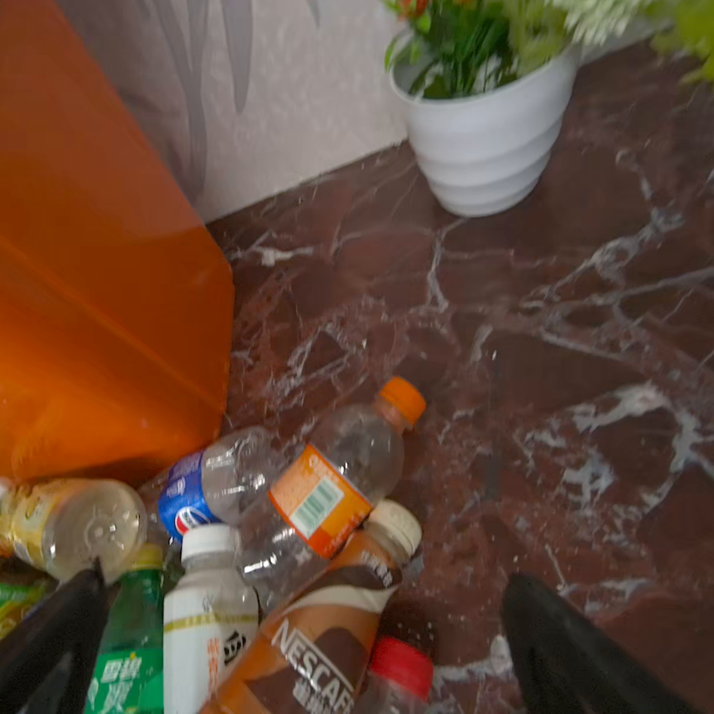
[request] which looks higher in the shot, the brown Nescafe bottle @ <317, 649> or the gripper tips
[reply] The gripper tips
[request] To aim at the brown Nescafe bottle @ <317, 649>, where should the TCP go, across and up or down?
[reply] Right by 1.1cm; down by 11.9cm
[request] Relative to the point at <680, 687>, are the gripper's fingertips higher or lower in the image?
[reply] Higher
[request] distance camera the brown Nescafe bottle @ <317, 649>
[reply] About 19.6cm
